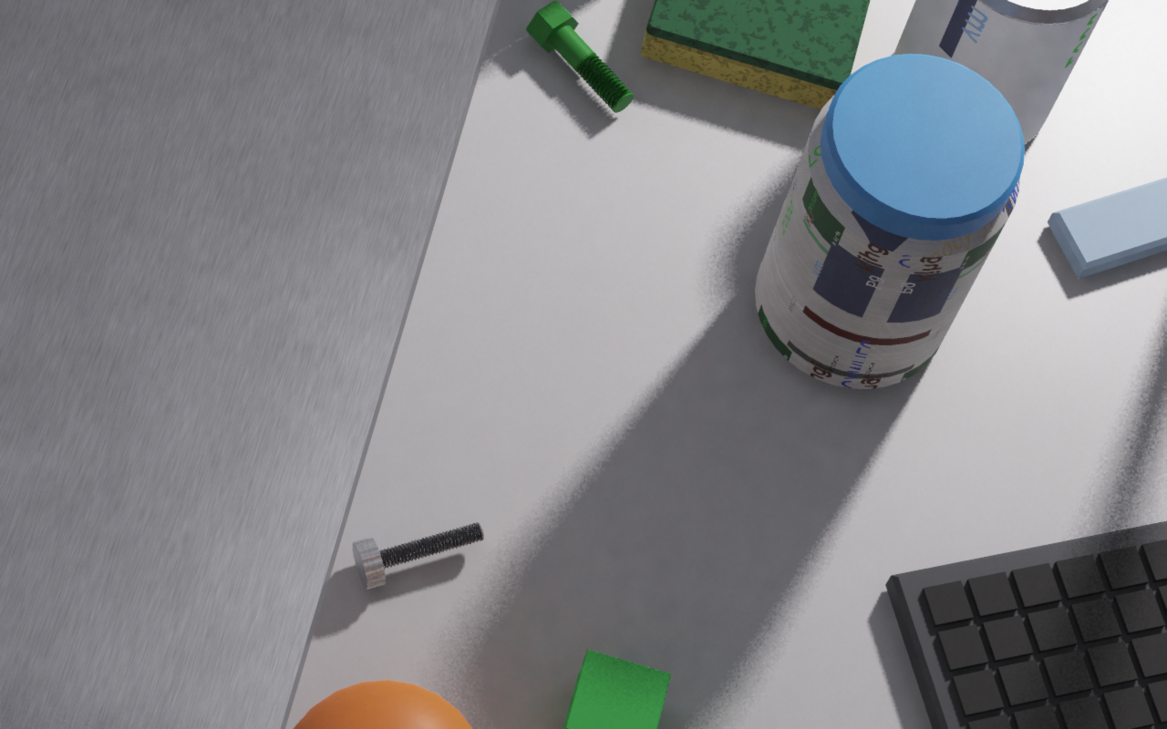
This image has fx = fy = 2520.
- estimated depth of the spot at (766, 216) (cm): 108.6
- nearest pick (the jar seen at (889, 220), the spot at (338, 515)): jar seen at (889, 220)
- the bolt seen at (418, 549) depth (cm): 98.2
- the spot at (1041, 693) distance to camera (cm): 98.1
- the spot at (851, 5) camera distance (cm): 111.3
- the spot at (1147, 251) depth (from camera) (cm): 109.2
